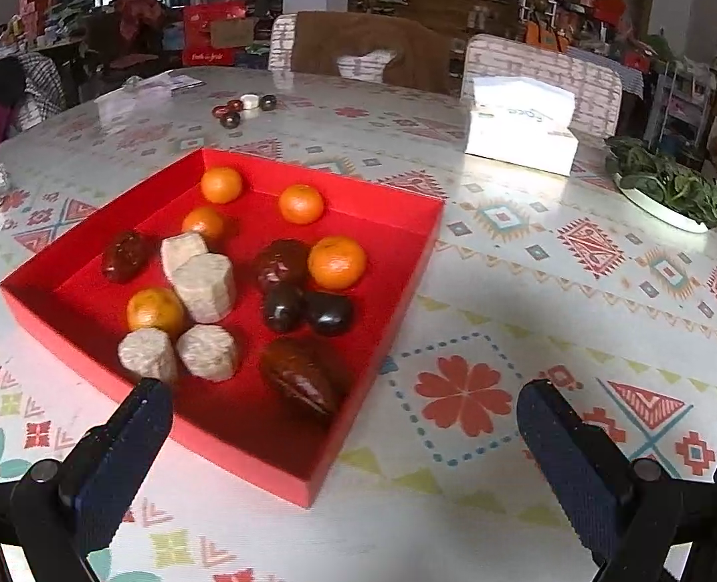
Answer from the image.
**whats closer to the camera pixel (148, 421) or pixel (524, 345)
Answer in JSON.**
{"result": "pixel (148, 421)"}

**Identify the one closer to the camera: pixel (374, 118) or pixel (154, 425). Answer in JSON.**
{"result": "pixel (154, 425)"}

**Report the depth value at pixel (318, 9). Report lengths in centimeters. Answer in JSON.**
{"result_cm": 218.6}

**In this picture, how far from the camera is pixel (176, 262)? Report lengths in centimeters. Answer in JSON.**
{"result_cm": 24.3}

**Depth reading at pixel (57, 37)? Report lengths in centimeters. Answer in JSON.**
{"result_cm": 235.0}

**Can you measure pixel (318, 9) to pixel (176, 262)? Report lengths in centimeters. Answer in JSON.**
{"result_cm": 264.5}

